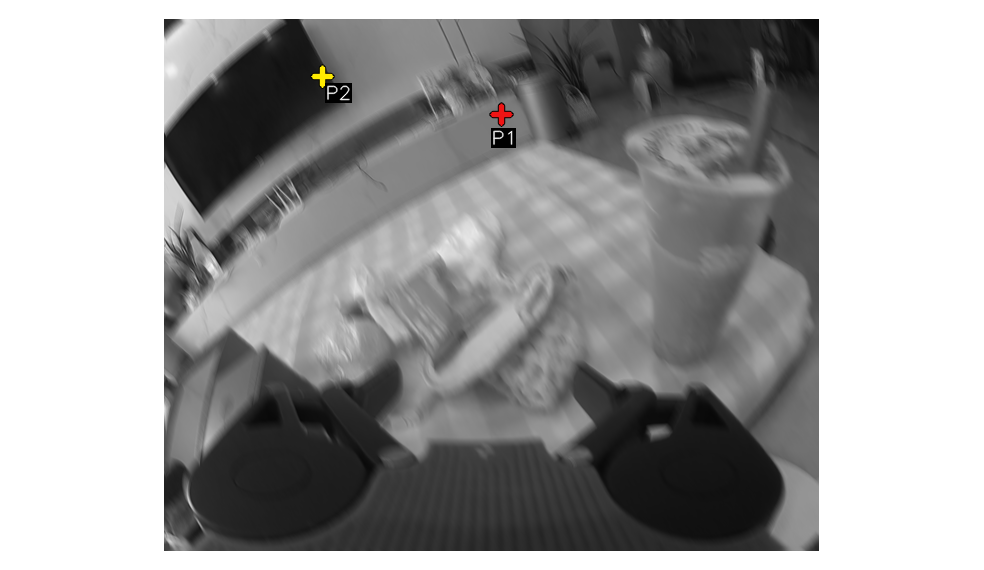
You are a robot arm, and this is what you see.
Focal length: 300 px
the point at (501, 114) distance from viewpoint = 1415 millimeters.
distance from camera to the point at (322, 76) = 1075 millimeters.
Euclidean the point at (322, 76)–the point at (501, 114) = 980 millimeters.
